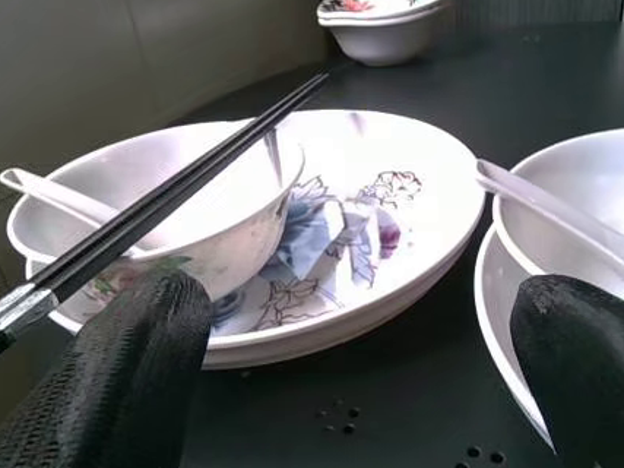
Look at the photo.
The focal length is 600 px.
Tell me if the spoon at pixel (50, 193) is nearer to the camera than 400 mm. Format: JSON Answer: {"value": true}
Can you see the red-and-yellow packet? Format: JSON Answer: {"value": false}
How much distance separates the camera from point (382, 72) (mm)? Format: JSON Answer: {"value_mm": 607}
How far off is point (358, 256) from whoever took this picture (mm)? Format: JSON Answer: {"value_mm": 290}
